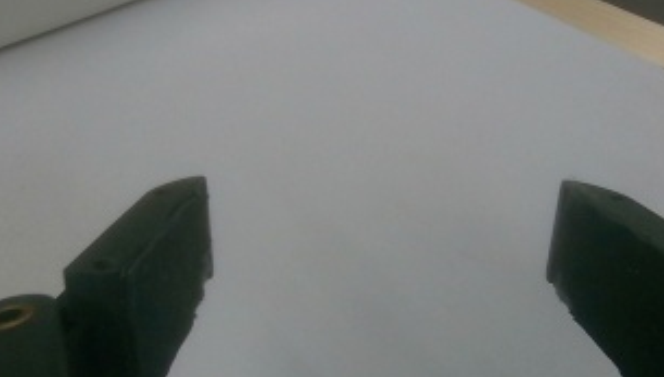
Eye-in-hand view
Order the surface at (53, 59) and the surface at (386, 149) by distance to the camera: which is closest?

The surface at (386, 149).

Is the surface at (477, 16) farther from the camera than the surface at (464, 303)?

Yes.

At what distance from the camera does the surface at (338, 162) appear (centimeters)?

~25.8 centimetres.

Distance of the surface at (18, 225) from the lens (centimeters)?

~23.2 centimetres.

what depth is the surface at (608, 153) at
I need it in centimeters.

~26.0 centimetres.

